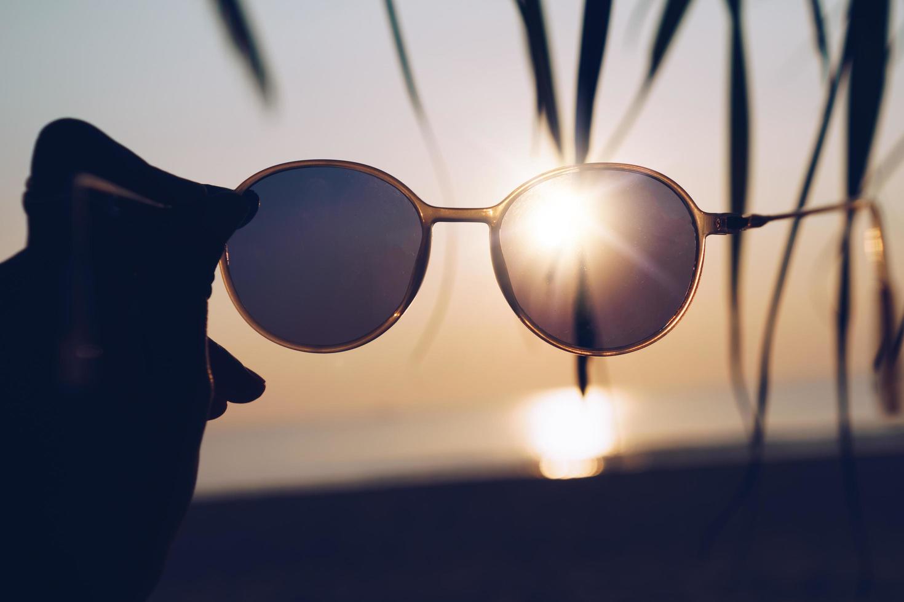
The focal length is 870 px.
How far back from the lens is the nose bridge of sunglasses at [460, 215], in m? 0.248 metres.
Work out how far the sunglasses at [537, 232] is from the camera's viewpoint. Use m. 0.249 metres.
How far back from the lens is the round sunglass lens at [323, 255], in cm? 24.3 centimetres.
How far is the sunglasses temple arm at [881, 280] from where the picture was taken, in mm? 226 millimetres.
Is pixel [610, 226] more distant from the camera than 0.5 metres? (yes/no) No.
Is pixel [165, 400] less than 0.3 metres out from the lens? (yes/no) Yes.
